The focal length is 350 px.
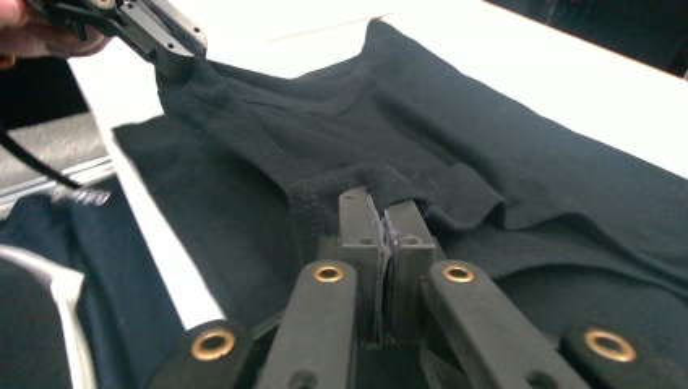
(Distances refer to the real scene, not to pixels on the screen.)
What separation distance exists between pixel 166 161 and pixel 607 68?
1.554ft

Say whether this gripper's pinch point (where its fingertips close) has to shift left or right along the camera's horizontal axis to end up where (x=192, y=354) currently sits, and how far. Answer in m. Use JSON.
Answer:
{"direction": "left", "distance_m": 0.032}

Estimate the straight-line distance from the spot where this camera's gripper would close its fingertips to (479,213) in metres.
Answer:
0.140

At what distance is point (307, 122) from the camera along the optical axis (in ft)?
0.958

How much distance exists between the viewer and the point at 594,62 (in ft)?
1.345

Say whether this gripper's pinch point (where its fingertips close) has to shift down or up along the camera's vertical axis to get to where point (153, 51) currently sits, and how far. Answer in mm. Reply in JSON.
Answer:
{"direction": "up", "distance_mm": 87}

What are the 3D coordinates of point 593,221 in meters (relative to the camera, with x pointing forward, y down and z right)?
(0.228, 0.017, 0.164)

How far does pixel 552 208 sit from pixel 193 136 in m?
0.268

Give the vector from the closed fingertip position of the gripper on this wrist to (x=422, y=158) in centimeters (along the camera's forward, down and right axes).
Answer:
(16.2, -3.8, 5.3)

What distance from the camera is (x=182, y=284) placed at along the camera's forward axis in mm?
198

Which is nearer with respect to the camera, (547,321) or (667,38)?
(547,321)

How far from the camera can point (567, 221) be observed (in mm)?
232

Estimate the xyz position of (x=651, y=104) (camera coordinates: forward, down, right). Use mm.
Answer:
(352, -92, 312)

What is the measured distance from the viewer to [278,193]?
23.8 cm

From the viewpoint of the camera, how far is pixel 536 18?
156.0cm

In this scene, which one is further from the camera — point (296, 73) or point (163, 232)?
point (296, 73)

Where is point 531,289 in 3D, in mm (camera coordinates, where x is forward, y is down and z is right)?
(203, 54, 109)

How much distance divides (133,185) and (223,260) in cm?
9.8

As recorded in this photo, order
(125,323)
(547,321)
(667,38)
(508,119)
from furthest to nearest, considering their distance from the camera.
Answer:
(667,38)
(508,119)
(125,323)
(547,321)

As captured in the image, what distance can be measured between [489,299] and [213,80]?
0.195 meters

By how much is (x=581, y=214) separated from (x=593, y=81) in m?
0.231

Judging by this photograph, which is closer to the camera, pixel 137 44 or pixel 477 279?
pixel 477 279

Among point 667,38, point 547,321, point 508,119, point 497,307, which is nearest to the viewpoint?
point 497,307

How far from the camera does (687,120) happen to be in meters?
0.334

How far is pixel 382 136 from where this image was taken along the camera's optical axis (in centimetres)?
29.0

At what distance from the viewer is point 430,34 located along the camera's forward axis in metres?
0.442
